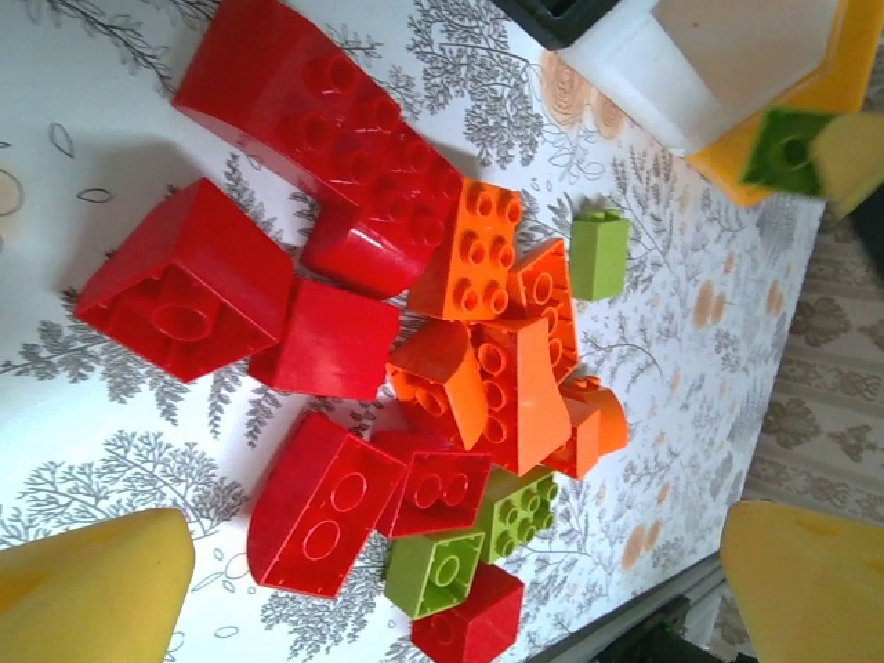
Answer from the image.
Edge to edge, the red lego seen at [323, 497] spans 36 millimeters.
